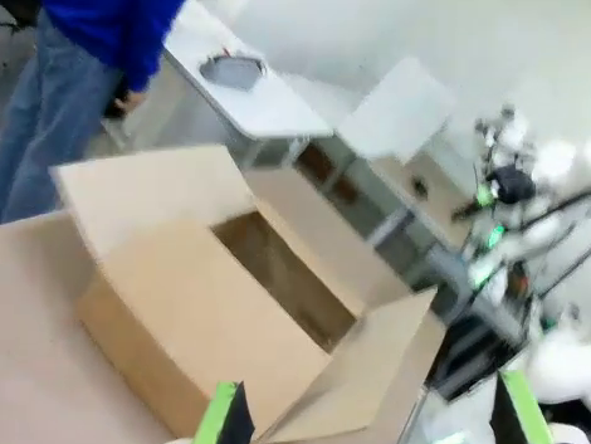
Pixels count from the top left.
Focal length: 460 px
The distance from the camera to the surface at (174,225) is 50.8 cm.
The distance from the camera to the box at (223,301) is 48.1 cm.
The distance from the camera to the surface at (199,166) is 68.5 cm.
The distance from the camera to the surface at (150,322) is 44.6 cm.
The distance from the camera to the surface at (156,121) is 224.3 cm.
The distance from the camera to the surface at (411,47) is 313.9 cm.
